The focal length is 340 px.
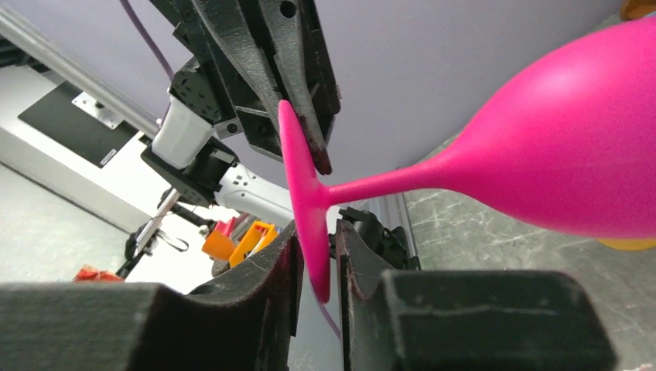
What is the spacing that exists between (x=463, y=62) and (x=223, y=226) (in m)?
1.127

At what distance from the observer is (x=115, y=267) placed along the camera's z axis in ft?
8.691

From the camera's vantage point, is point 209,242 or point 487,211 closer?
point 487,211

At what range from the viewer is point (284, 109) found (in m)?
0.126

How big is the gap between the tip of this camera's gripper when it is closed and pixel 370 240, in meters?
0.361

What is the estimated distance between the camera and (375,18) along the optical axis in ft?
1.996

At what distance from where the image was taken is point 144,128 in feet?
2.381

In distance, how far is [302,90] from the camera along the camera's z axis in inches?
5.79

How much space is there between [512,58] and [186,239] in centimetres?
279.6

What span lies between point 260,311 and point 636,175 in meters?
0.113

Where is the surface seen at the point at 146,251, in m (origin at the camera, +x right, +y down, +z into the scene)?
(-1.487, 0.536, 2.644)

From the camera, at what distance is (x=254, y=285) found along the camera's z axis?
77 mm

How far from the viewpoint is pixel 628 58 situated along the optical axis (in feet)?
0.330

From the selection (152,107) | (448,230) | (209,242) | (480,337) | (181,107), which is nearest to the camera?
(480,337)

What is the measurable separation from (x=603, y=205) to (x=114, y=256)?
325.0 cm

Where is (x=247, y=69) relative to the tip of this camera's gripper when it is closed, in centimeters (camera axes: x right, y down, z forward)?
(-3.3, -7.0, 0.1)

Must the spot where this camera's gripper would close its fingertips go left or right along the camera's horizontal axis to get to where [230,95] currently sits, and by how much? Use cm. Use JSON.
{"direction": "left", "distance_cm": 5.2}

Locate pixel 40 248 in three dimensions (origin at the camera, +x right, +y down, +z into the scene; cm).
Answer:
(-211.5, 46.5, 239.1)

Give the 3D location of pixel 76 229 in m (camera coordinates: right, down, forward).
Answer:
(-2.038, 0.363, 2.623)

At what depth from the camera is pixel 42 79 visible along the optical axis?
2.874 meters

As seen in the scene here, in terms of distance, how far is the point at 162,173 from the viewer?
49.1 centimetres

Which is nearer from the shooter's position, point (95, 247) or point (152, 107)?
point (152, 107)

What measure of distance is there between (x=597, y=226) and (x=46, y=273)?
3115 millimetres

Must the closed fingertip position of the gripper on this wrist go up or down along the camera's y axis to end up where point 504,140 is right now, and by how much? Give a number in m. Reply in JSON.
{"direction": "up", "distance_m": 0.034}

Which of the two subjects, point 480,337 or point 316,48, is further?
point 316,48

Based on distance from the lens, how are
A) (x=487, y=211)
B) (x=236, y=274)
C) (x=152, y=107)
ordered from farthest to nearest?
(x=152, y=107)
(x=487, y=211)
(x=236, y=274)

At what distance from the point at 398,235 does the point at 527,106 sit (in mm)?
524
